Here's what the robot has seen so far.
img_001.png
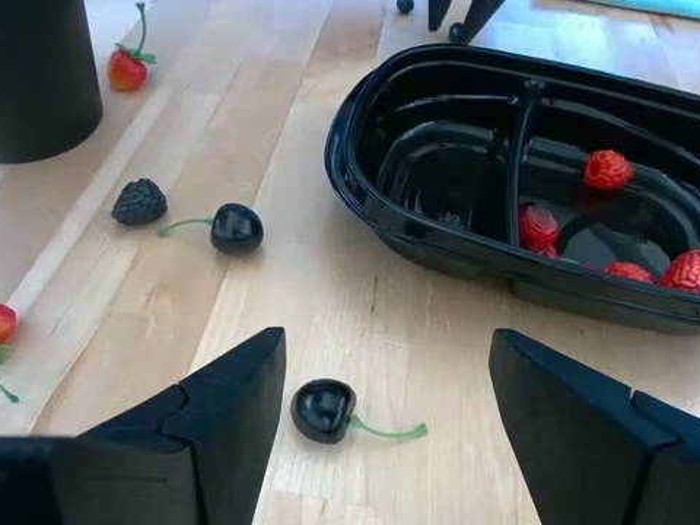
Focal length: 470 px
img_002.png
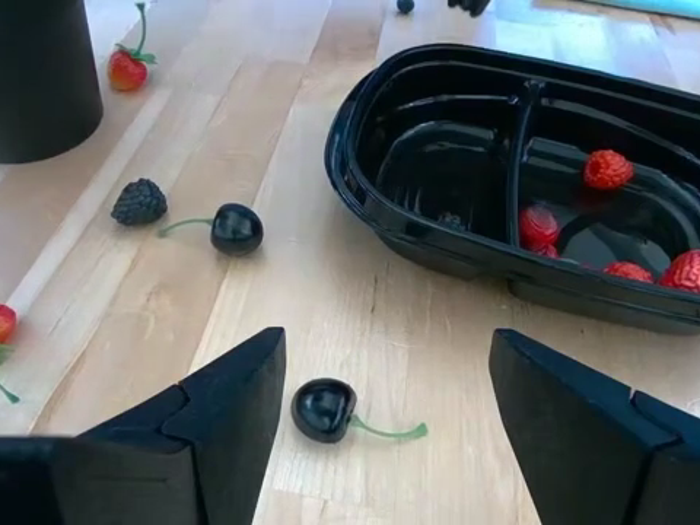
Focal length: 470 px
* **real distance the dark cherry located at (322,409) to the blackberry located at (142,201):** 14.1 cm
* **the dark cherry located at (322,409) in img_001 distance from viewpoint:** 18.0 cm
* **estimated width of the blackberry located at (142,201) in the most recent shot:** 2.6 cm
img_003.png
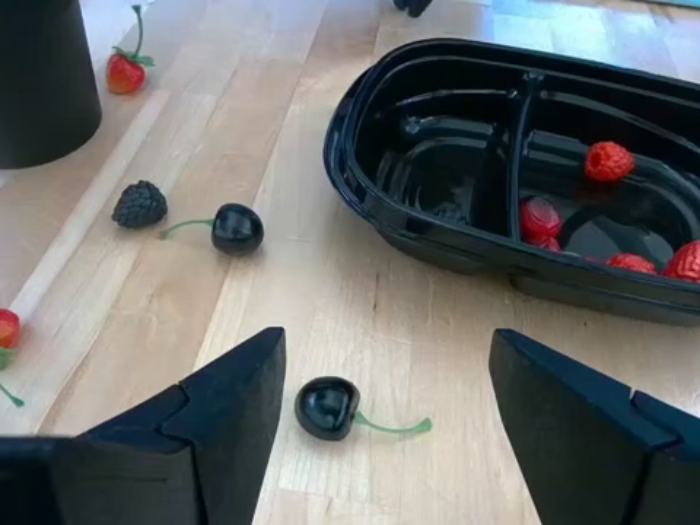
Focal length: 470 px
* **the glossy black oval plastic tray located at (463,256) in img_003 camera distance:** 20.1 cm
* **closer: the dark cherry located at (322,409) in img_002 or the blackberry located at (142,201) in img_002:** The dark cherry
